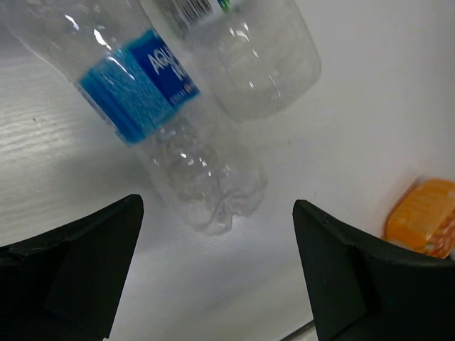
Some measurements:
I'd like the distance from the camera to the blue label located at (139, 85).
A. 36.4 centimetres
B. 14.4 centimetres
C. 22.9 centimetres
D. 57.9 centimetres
B. 14.4 centimetres
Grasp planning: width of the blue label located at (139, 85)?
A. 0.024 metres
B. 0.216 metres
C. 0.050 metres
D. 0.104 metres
C. 0.050 metres
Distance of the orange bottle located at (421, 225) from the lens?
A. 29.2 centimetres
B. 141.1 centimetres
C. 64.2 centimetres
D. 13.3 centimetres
A. 29.2 centimetres
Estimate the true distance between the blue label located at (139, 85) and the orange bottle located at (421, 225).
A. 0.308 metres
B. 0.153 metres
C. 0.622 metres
A. 0.308 metres
